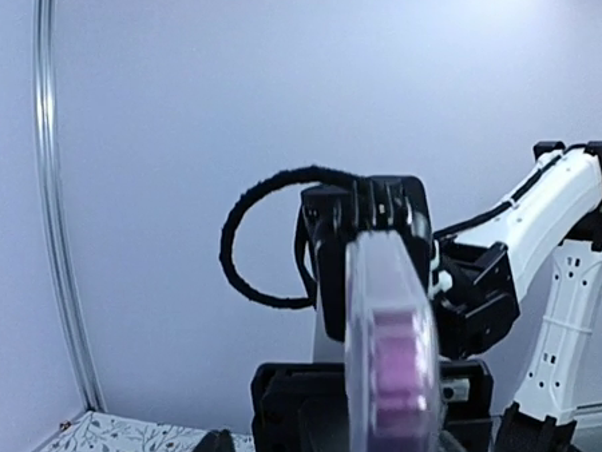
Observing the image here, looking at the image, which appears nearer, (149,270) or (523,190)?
(523,190)

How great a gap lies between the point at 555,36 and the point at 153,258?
72.3cm

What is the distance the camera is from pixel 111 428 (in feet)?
2.347

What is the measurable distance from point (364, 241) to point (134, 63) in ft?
2.348

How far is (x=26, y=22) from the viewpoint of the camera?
0.692 meters

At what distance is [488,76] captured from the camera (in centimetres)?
57.8

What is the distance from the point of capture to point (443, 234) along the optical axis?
33.9 centimetres

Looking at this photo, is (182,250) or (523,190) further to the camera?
(182,250)

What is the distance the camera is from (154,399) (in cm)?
79.5

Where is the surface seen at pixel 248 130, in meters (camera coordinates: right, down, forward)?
(-0.080, -0.143, 0.671)

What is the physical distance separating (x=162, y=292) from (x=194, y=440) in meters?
0.256

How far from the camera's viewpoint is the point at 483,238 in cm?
31.6

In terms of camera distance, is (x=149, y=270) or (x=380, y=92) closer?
(x=380, y=92)

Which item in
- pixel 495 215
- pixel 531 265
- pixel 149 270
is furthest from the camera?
pixel 149 270

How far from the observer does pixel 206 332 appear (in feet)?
2.433

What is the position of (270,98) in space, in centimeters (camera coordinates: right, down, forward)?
(-4.5, -18.8, 65.5)

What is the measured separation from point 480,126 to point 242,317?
46.7 cm

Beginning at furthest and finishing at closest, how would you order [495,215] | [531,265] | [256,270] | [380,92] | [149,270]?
[149,270]
[256,270]
[380,92]
[495,215]
[531,265]

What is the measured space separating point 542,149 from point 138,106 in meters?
0.606

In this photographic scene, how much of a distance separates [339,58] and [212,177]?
263 millimetres

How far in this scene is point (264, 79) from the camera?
2.142ft

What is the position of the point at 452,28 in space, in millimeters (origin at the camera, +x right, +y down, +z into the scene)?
(212, -280, 578)

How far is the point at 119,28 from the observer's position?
0.697 m
